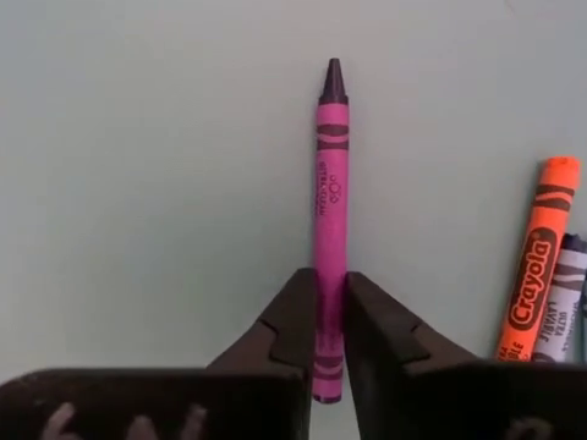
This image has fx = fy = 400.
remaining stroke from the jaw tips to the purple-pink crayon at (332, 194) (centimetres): 0.7
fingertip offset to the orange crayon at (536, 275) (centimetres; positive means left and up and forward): (-6.1, 0.2, 0.5)
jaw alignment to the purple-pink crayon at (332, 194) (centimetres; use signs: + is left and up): (-0.2, 2.5)
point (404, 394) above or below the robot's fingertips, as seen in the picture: below
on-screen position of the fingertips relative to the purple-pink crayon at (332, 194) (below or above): below
